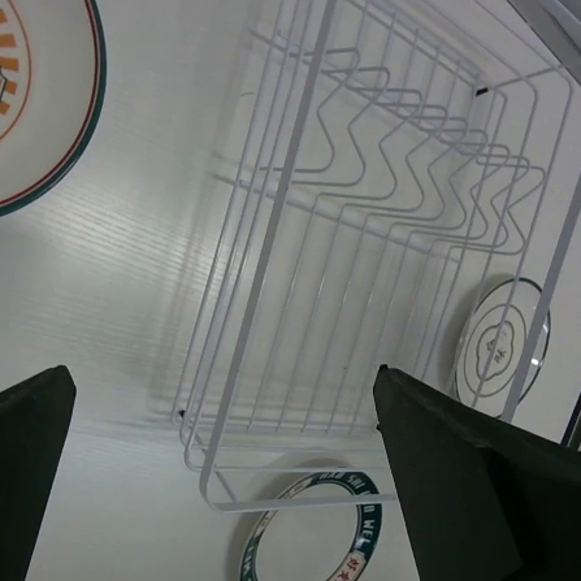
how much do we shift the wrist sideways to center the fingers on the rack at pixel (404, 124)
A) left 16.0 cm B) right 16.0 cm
B)
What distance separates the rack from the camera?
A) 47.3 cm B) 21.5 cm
A)
